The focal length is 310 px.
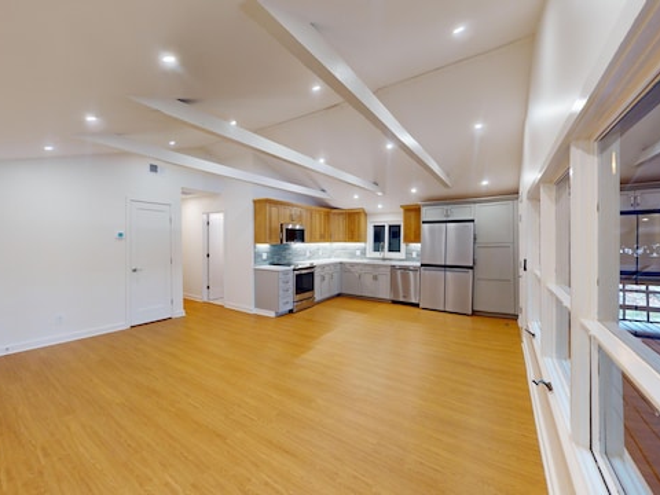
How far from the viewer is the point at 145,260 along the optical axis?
16.4 feet

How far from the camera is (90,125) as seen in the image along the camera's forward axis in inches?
109

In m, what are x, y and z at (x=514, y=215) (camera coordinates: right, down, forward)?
(3.21, -0.58, 6.07)

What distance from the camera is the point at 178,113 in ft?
8.59

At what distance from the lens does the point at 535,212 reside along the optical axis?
3604mm

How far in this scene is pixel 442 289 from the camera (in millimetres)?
6552

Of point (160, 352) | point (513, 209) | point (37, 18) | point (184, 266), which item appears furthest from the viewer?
point (184, 266)

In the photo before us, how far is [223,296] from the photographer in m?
6.73

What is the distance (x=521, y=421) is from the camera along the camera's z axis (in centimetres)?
272

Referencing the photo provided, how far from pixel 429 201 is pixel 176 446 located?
6.09m

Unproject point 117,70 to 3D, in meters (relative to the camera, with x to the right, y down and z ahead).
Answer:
(-1.42, -1.18, 1.91)

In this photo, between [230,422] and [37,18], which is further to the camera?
[230,422]

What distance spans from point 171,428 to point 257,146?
2.84 meters

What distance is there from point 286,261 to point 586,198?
589 cm

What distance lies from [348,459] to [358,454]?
9 centimetres

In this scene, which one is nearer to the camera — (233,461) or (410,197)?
(233,461)

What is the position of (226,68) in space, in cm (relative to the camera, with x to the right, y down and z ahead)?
(-80, -136, 227)

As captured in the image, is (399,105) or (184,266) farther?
(184,266)

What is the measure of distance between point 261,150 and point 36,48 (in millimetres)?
2190

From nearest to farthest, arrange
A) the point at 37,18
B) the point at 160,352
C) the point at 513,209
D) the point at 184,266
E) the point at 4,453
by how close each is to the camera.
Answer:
the point at 37,18 < the point at 4,453 < the point at 160,352 < the point at 513,209 < the point at 184,266

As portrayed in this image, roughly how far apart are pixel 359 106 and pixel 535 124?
1510mm

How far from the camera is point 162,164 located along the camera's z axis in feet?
17.0

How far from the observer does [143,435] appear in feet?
7.19
